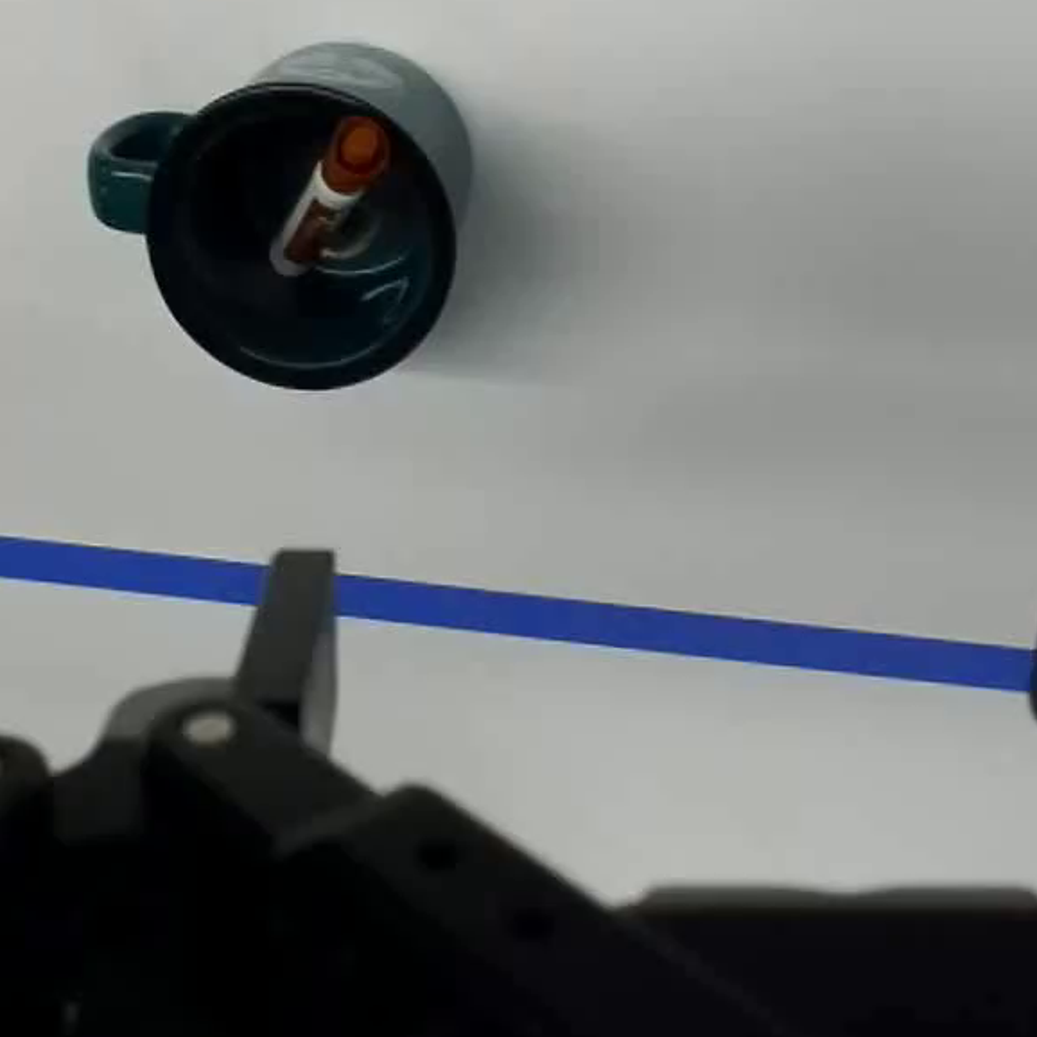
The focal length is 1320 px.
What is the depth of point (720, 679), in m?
0.601
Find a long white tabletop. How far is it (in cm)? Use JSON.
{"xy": [806, 465], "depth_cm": 54.4}
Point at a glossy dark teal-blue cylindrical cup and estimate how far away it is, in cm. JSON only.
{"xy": [228, 293], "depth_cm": 45.3}
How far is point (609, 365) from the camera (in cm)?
53.3
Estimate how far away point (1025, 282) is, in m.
0.494
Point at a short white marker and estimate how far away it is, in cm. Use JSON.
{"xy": [320, 212], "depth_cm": 42.6}
